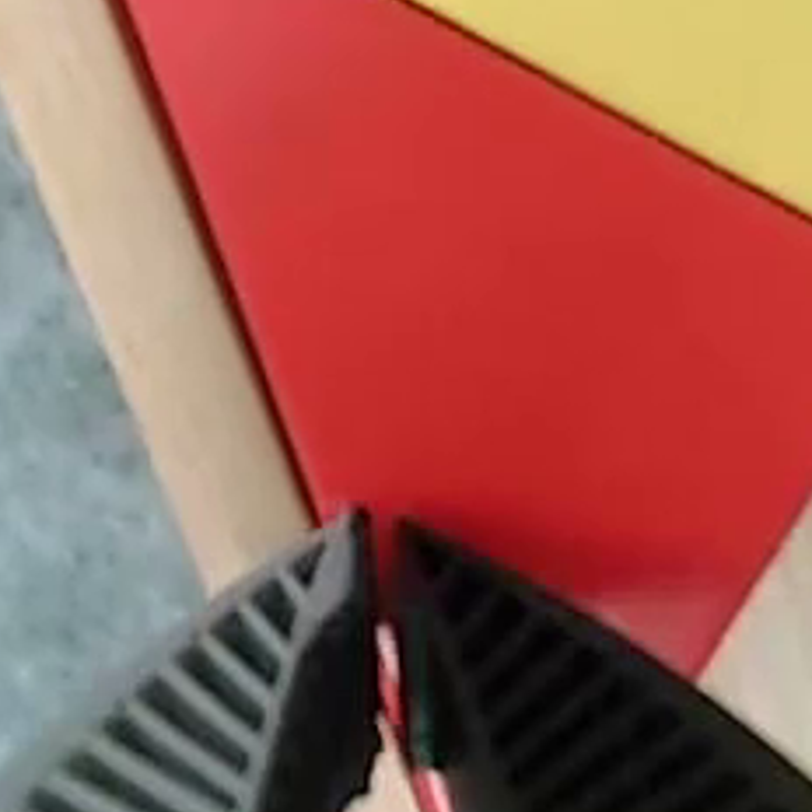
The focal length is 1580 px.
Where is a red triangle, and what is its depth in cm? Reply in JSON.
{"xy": [540, 341], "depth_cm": 11.6}
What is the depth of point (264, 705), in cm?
10.2
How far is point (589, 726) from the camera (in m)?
0.102
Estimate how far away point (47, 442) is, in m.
0.129
